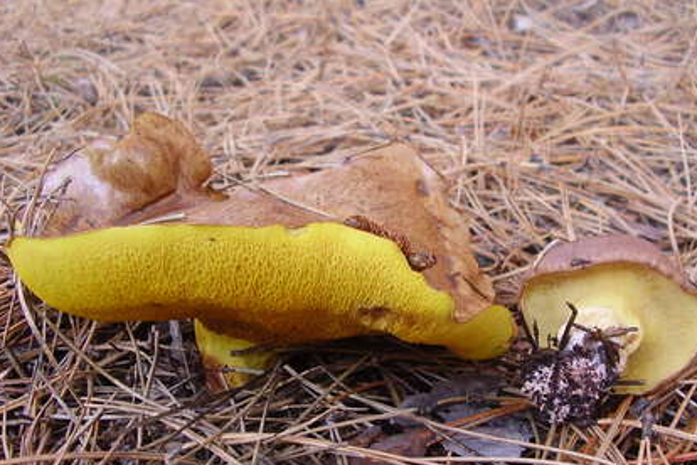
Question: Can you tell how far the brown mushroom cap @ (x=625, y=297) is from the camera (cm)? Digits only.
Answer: 23.3

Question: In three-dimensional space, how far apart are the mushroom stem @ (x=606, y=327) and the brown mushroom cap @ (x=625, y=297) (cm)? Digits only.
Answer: 1.1

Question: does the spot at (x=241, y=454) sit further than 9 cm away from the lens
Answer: yes

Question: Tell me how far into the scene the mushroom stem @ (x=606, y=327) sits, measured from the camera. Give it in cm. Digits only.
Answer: 22.9

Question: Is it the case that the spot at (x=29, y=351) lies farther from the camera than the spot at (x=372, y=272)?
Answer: yes

